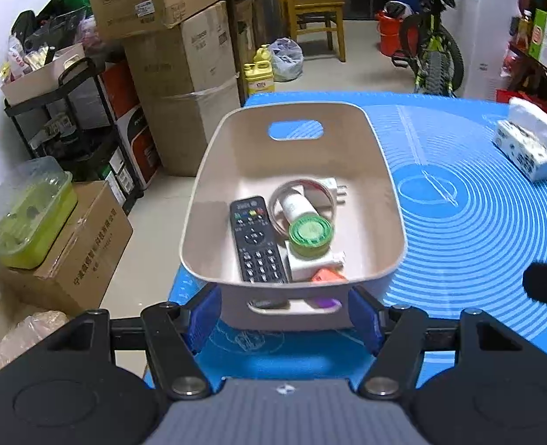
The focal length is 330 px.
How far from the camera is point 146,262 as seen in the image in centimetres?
102.7

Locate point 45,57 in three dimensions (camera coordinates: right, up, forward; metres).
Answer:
(-0.665, 0.464, 0.682)

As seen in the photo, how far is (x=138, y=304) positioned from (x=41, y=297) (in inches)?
13.20

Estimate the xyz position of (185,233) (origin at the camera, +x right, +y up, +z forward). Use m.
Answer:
(-0.081, -0.011, 0.294)

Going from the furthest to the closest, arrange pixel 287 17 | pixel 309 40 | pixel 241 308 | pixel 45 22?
pixel 309 40, pixel 287 17, pixel 45 22, pixel 241 308

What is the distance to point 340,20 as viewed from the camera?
183.0 centimetres

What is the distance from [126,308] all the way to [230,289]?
79.9 cm

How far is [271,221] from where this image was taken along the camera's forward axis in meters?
0.418

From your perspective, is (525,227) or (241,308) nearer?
(241,308)

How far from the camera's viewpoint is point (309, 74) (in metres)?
1.929

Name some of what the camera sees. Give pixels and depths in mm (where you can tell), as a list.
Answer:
- clear tape roll [302, 200]
- black remote [258, 242]: 402 mm
- green-lidded jar [310, 235]: 368 mm
- white plug [337, 191]: 441 mm
- beige bin [378, 198]: 369 mm

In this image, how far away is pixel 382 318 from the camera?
0.096 m

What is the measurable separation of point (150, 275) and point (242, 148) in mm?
675

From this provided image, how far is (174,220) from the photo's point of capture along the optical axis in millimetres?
1149

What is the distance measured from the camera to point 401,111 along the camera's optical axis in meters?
0.637

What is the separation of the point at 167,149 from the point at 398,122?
0.924 meters

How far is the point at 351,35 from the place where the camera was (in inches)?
98.54

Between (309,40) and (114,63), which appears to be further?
(309,40)
